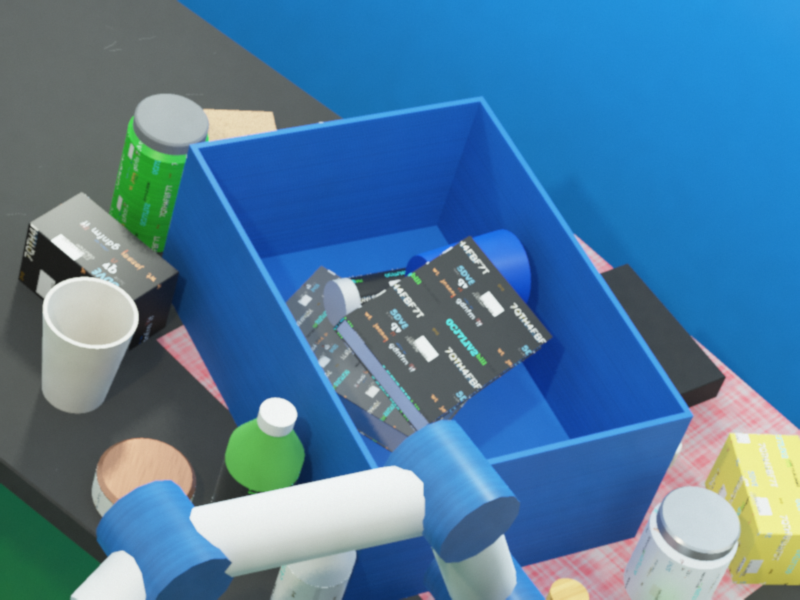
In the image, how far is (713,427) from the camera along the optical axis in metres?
2.461

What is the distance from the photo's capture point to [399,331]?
225.5cm

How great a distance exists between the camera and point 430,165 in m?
2.478

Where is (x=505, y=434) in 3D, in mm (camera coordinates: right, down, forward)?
(96, 122, 2389)

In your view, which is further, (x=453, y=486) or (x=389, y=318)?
(x=389, y=318)

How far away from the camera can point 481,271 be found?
2.330 metres

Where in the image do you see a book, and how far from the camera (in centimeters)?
(442, 333), 227.6 centimeters

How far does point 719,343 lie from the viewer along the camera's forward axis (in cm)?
292.3

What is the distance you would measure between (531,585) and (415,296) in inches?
12.66

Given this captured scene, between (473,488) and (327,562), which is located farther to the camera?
(327,562)

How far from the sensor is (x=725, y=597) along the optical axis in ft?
7.617

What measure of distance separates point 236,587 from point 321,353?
0.848ft

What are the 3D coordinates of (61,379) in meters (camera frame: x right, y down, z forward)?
(-0.291, 0.068, 2.256)

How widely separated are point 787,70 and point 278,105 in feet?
1.711

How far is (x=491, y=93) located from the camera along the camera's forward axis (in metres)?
2.947

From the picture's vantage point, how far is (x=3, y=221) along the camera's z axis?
242.8 centimetres

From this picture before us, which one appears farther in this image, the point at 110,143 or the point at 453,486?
the point at 110,143

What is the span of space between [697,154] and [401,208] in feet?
1.447
